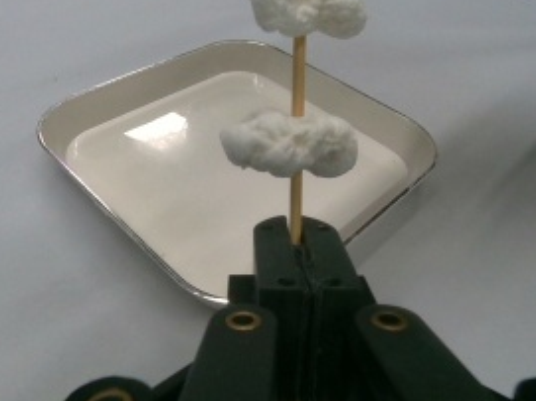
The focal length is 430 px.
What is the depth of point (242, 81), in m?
0.263
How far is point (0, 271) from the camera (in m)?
0.165
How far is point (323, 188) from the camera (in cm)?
20.6
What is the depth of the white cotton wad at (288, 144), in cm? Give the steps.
Actual span ≈ 1.3 cm
Edges: (288, 115), (288, 176)
Apparent span = 176 − 115 = 61 px
Distance = focal length × actual span / apparent span = 430 × 1.3 / 61 = 9.2 cm
